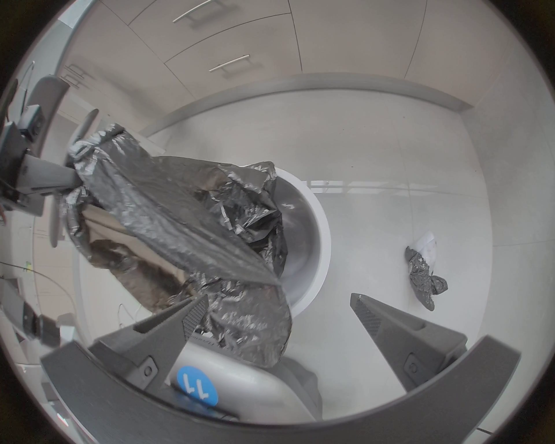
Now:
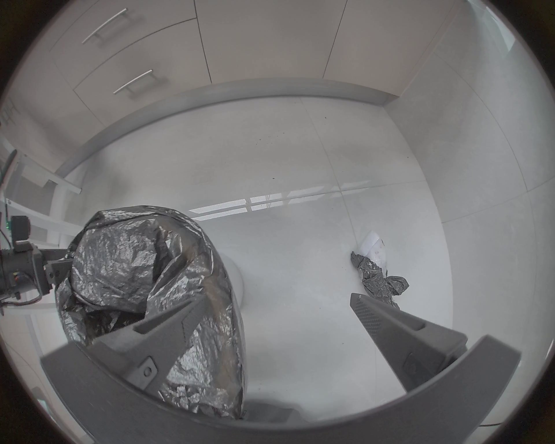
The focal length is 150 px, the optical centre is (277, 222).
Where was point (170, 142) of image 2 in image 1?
[259, 120]
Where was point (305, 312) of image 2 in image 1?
[355, 287]
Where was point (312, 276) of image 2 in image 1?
[369, 258]
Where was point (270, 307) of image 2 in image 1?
[327, 274]
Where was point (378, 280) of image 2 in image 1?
[423, 276]
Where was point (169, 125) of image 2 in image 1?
[258, 105]
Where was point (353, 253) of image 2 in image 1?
[408, 248]
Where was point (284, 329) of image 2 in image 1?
[333, 297]
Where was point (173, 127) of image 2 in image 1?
[262, 107]
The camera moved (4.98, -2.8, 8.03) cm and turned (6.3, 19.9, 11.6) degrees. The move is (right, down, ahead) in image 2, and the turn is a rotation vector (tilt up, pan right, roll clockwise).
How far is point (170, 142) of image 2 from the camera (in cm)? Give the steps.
Same point in image 1: (259, 120)
Lens distortion: too large to triangulate
Depth by eye ≈ 41.2 cm
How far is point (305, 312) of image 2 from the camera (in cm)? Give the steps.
Same point in image 1: (355, 287)
Lens distortion: too large to triangulate
Depth by eye ≈ 33.3 cm
